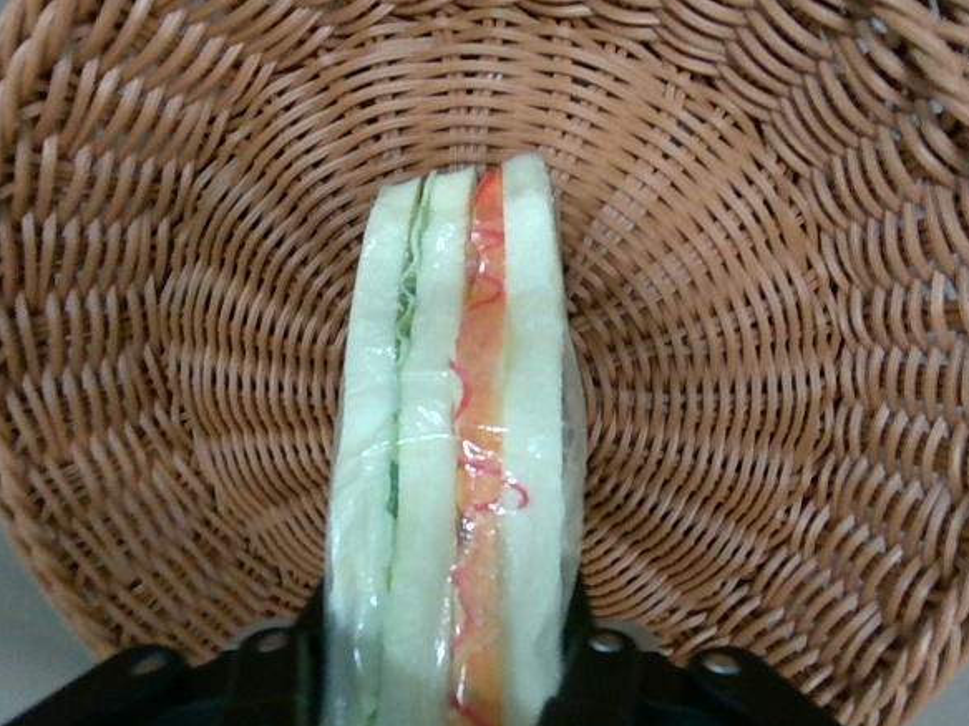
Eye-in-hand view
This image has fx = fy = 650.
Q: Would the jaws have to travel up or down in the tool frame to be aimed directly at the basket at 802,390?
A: It's up.
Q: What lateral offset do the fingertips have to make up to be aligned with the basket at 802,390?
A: My estimate is 10.2 centimetres to the right.
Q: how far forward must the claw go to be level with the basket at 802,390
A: 3.8 centimetres from the fingertips.
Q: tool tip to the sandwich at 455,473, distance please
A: Around 5.2 centimetres to the sandwich at 455,473.
